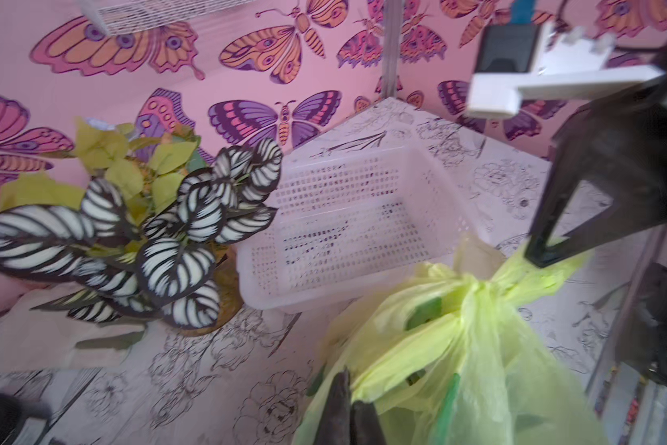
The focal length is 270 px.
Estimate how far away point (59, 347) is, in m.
0.408
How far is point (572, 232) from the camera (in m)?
0.189
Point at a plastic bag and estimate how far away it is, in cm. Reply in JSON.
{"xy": [466, 375], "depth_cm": 13.0}
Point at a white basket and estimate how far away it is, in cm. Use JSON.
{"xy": [373, 211], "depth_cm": 56.7}
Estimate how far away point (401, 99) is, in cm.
91.4
